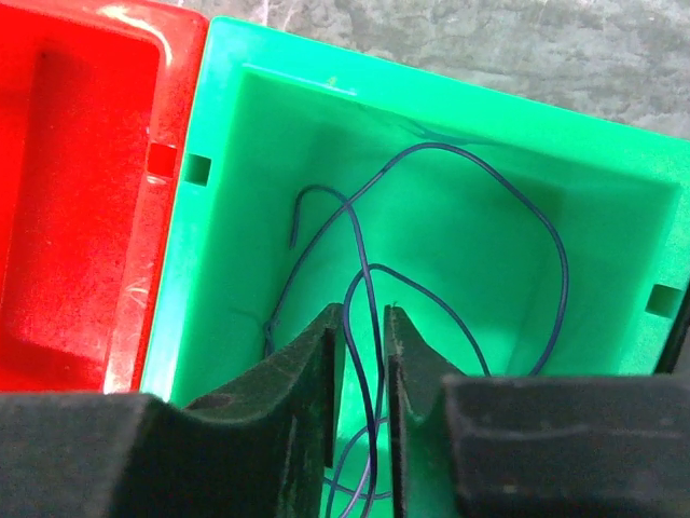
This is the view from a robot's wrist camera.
<question>Could you check if the surface at [530, 261] is closer to the camera than 11 cm?</question>
<answer>No</answer>
<question>Is the surface at [257, 303] or is the surface at [106, 107] the farther one from the camera?</question>
<answer>surface at [106, 107]</answer>
<question>Tell me the distance from the viewpoint to the surface at [542, 153]. Give it in cm.</question>
<answer>10.1</answer>
<question>Of the two, the surface at [625, 89] and the surface at [620, 281], which is closest to the camera?</question>
<answer>surface at [620, 281]</answer>
